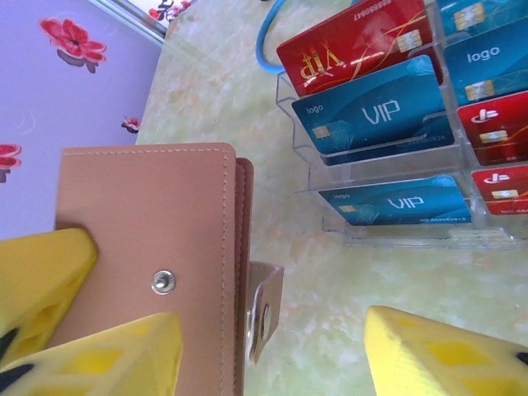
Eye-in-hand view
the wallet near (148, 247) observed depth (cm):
12.1
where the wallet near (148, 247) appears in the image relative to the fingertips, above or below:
above
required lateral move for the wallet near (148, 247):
left
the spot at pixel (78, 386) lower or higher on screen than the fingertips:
lower
